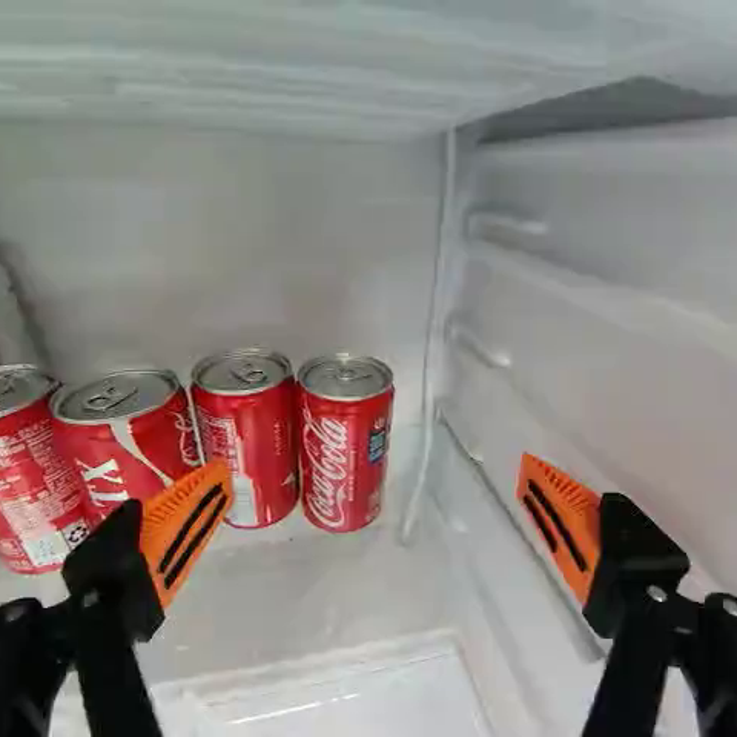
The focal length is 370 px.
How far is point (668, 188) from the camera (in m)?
0.14
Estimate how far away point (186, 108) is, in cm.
16.1
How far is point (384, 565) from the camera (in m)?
0.40
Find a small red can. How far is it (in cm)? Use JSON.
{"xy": [346, 390], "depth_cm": 19.8}
